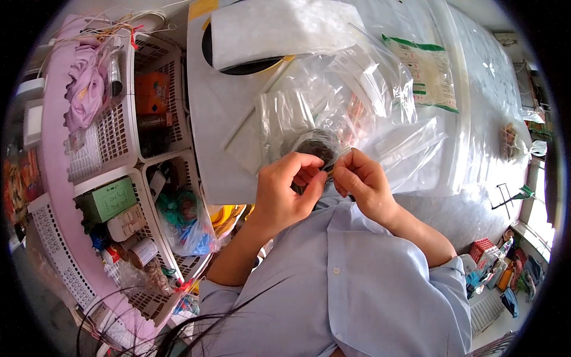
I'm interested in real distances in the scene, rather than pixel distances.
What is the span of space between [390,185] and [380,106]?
21.7 centimetres

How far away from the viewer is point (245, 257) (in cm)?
26.3

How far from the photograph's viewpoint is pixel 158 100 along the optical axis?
2.105ft

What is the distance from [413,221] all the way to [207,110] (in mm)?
494

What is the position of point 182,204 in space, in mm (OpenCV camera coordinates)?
(-474, 105, 769)

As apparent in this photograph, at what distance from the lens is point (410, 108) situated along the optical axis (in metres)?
0.28

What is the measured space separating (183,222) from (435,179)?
1.02 meters

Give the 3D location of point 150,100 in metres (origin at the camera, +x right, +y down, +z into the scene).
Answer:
(-0.594, -0.366, 0.598)

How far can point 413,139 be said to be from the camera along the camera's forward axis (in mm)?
352

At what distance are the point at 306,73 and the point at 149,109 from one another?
28.44 inches

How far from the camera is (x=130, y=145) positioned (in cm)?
44.3

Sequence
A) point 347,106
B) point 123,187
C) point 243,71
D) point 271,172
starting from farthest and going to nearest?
1. point 123,187
2. point 347,106
3. point 243,71
4. point 271,172

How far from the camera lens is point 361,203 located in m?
0.22

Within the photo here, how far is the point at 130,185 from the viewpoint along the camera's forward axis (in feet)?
1.57

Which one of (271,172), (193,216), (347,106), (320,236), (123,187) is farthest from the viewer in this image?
(193,216)

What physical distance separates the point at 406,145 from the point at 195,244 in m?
0.90

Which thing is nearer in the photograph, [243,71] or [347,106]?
[243,71]

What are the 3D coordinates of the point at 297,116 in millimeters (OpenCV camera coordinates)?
(32, -136, 363)

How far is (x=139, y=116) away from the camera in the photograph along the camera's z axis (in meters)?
0.58

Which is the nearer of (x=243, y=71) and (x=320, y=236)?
(x=320, y=236)

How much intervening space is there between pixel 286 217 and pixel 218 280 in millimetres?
197

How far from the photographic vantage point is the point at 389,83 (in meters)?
0.23
